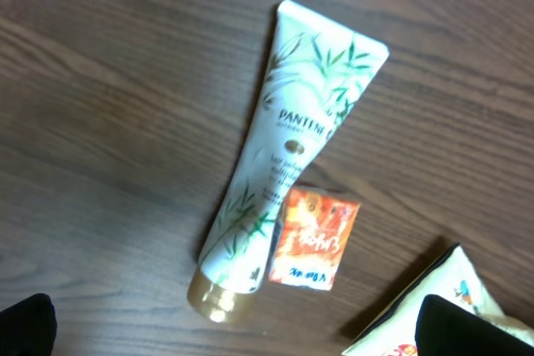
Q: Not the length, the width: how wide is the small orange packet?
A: About 4.9 cm
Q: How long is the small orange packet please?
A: About 7.4 cm
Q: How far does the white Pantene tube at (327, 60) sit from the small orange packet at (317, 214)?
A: About 10.3 cm
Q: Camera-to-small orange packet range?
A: About 24.5 cm
